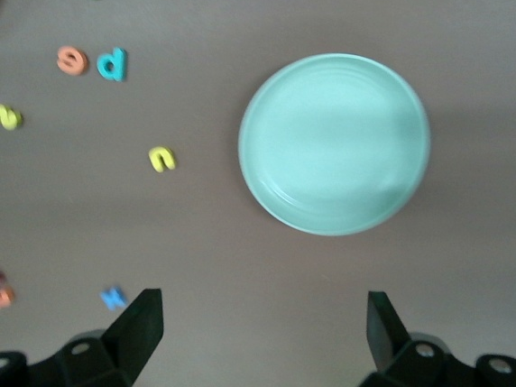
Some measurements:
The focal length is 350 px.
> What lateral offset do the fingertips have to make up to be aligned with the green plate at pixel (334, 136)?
Right: 6.1 cm
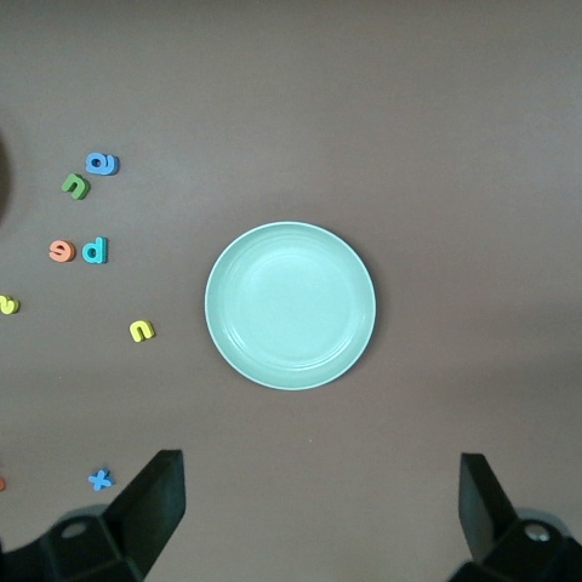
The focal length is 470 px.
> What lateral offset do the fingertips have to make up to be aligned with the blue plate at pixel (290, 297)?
Left: 6.5 cm
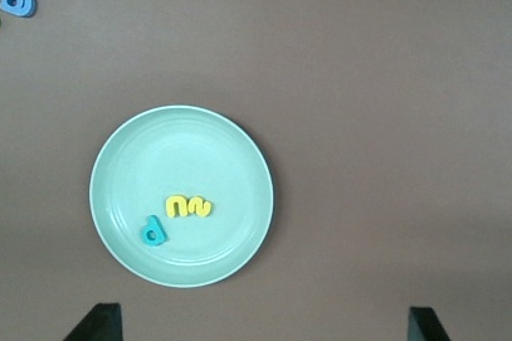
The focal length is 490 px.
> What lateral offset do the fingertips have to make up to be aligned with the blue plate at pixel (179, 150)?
Left: 12.0 cm
